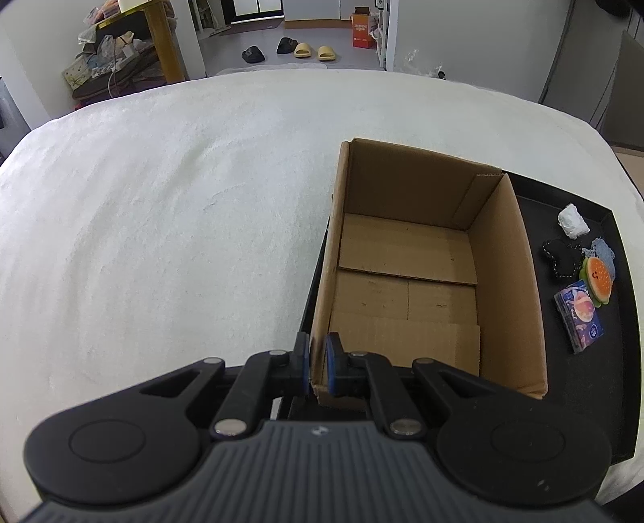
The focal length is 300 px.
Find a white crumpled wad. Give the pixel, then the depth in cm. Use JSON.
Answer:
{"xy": [572, 221], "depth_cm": 27.1}

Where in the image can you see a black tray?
[616,362]

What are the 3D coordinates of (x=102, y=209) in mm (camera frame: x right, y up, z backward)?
(-331, 90, -366)

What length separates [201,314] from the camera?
0.905ft

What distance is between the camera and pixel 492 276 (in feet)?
0.74

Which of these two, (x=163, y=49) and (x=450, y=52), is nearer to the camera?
(x=163, y=49)

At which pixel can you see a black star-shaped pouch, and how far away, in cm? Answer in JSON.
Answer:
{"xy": [562, 258], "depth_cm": 26.5}

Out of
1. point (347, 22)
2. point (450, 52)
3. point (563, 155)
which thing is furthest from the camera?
point (347, 22)

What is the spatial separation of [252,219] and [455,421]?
1.013 ft

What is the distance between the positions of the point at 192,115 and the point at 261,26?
96.38 inches

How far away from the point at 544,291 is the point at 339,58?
181.1cm

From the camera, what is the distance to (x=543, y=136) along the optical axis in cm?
41.2

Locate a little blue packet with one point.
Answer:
(580, 316)

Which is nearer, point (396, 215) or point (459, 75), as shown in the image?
point (396, 215)

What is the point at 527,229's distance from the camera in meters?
0.30

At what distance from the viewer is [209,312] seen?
27.7 centimetres

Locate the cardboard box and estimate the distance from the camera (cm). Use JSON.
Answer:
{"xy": [427, 258], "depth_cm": 26.8}

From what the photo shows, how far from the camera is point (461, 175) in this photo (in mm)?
227

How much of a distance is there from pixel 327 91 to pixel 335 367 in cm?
52.5

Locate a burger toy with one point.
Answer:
(599, 277)

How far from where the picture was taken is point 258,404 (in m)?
0.07

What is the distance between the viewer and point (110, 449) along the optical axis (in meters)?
0.04

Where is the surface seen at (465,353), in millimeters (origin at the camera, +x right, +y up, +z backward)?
(122, -71, -220)
